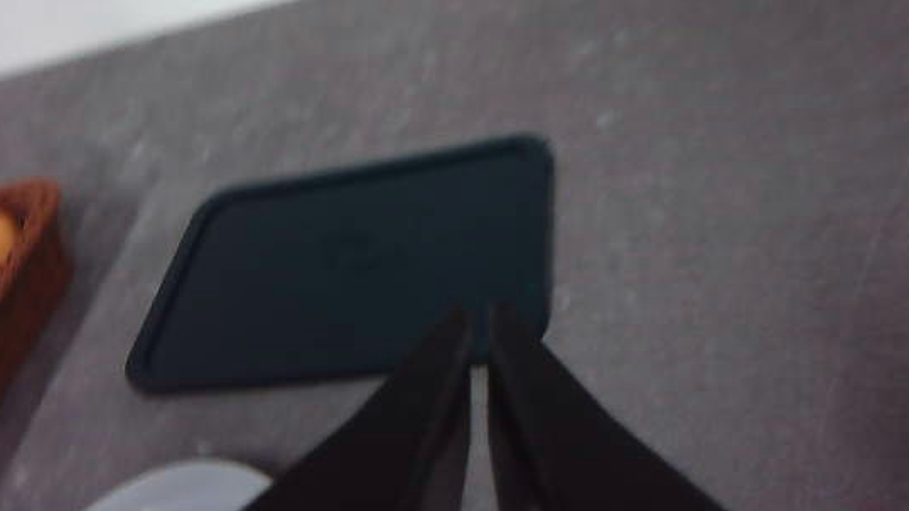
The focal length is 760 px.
gripper to the dark tray @ (346, 258): go left or go right?

left

how much further forward from the jaw tips to the dark tray @ (346, 258)
No need to be exact.

32 centimetres

